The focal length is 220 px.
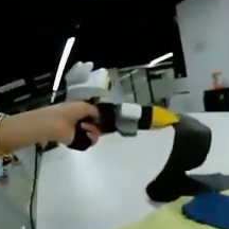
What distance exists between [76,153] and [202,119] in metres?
0.756

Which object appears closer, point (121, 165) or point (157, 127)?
point (157, 127)

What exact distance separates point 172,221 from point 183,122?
0.534 feet

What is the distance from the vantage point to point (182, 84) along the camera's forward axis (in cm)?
376.8

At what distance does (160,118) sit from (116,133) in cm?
117.9

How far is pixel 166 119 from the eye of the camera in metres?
0.343

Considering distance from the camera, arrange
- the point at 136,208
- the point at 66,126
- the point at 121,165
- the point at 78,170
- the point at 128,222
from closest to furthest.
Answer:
the point at 66,126 < the point at 128,222 < the point at 136,208 < the point at 121,165 < the point at 78,170

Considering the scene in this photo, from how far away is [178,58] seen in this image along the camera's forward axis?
3.761 meters

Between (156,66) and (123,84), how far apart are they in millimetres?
944

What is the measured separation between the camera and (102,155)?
0.993m

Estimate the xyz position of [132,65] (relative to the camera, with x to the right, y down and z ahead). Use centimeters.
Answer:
(42.0, -130.7, 592.9)

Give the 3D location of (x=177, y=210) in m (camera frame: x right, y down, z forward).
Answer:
(0.102, 0.162, 0.343)

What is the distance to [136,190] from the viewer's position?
498 millimetres

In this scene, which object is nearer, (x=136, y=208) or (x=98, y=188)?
(x=136, y=208)

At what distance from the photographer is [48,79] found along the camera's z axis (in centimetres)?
559.6

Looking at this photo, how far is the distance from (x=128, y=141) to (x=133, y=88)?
4.789m

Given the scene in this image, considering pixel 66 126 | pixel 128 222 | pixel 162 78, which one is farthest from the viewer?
pixel 162 78

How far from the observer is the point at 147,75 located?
5.654 m

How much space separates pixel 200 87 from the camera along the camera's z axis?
130.07 inches

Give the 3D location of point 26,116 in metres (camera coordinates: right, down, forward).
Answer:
(-0.134, -0.004, 0.321)

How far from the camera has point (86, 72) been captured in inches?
14.31

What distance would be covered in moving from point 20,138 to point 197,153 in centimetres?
28.2

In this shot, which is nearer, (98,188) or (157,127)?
(157,127)
